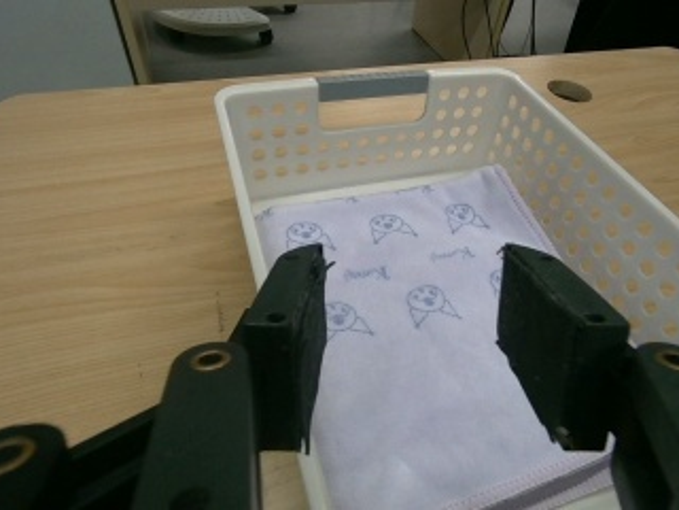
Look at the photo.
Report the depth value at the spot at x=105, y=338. Its depth is about 251 millimeters.
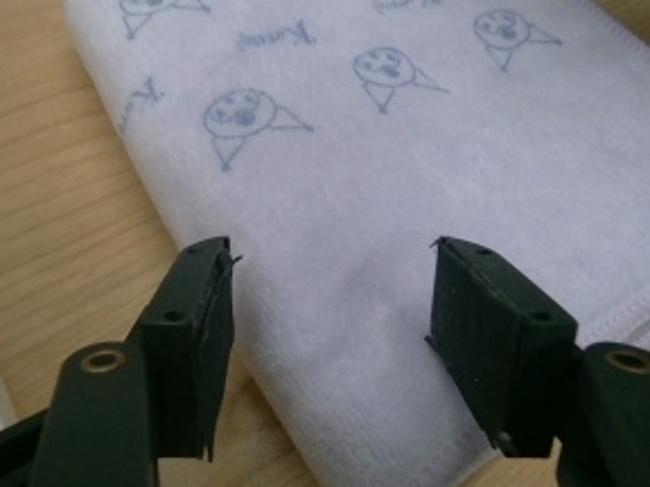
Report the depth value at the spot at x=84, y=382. Its depth is about 59 millimeters.
